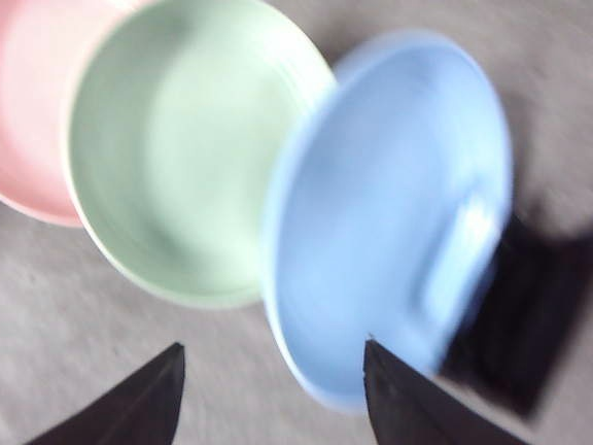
Compute the displacement from the fingertips to the pink plate at 10,56 in the end-effector frame. left by 190 mm, up by 78 mm, forward by 262 mm
I need the approach-axis distance from the fingertips to the blue plate at 388,208. 162 mm
How far in the gripper's pointing direction does the green plate at 192,98 lie beyond the fingertips? 208 mm
Find the left/right offset of the green plate at 192,98 relative to the tips of the gripper. left by 52 mm
How much do I need to move up or down, in my own frame, to center the gripper on the green plate at 192,98? up by 52 mm
Looking down from my wrist, is the blue plate at 388,208 off to my left? no
